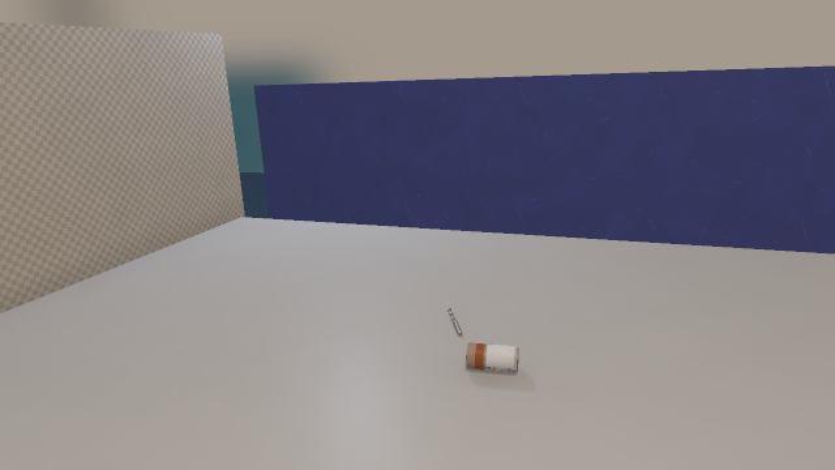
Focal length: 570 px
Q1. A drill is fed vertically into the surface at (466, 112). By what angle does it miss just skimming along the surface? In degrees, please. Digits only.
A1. 0

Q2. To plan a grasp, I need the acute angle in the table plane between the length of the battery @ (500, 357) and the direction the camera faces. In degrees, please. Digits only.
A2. 75

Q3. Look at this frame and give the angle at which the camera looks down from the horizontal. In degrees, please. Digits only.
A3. 16

